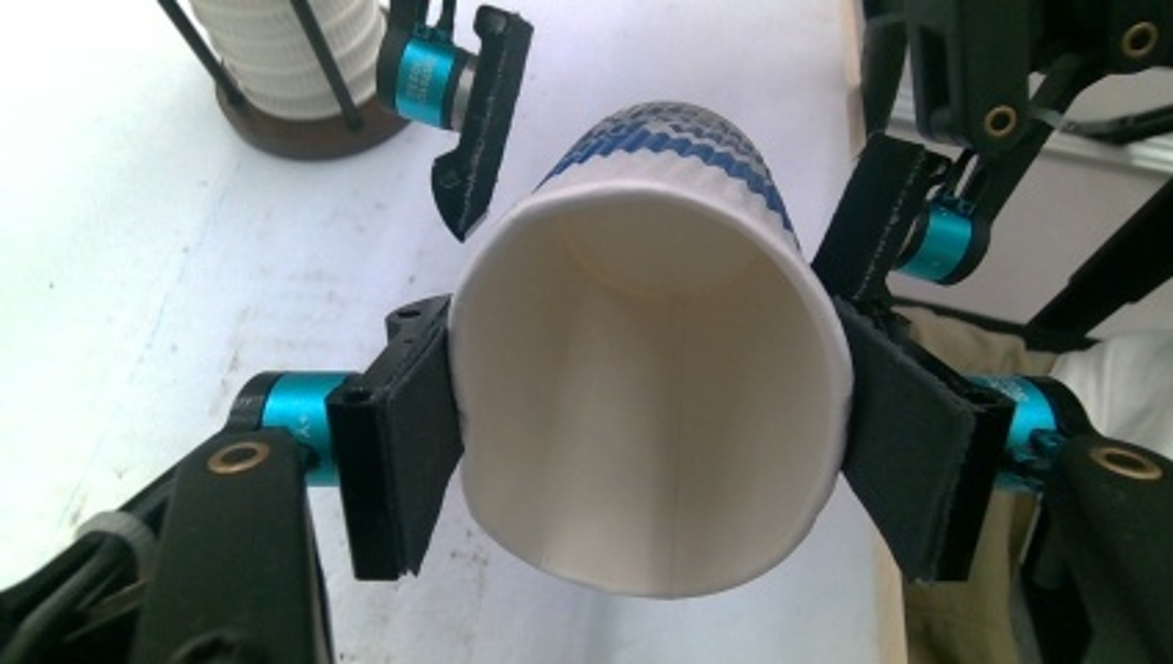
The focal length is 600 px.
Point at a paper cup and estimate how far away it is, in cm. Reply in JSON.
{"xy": [648, 347], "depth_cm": 14.8}
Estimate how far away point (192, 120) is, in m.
0.307
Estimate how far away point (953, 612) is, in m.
0.290
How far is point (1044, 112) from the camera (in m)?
0.106
